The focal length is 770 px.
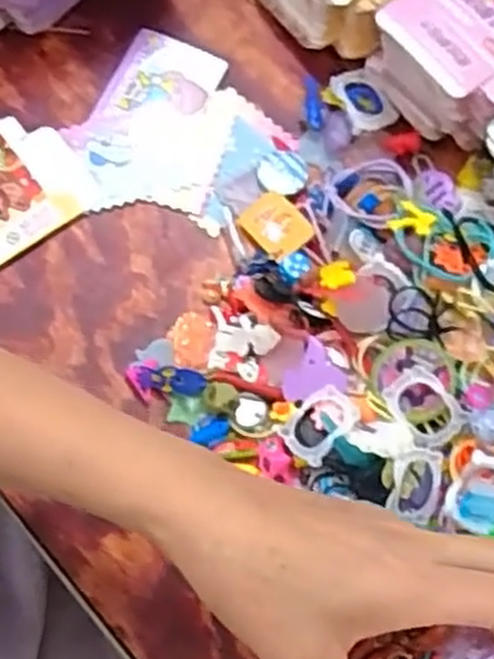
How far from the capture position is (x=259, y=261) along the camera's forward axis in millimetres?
480

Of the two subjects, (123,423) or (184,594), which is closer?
(123,423)

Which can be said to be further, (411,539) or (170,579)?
(170,579)

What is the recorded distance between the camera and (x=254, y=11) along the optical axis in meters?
0.549

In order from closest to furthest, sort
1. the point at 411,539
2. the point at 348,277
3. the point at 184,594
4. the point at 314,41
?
the point at 411,539
the point at 184,594
the point at 348,277
the point at 314,41

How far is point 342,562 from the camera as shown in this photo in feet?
0.933

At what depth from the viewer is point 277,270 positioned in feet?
1.562

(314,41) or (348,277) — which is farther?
(314,41)

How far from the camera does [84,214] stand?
48.4 cm

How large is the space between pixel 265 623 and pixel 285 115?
348 millimetres

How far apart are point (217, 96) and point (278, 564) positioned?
0.340 m

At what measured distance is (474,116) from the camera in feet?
1.592

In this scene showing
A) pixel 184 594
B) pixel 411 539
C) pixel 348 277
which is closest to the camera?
pixel 411 539

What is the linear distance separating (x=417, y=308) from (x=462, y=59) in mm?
145

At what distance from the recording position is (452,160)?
519 millimetres

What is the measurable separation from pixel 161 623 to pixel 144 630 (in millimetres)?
10

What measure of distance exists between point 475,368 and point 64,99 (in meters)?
0.308

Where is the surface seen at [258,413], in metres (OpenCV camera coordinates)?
(0.006, 0.051, 0.450)

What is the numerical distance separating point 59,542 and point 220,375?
0.433ft

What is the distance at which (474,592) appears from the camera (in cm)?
28.5

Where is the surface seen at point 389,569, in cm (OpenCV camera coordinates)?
(5.3, 9.2, 28.5)

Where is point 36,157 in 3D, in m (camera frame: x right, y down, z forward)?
(-0.134, -0.106, 0.494)

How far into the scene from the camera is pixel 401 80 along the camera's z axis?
516 mm
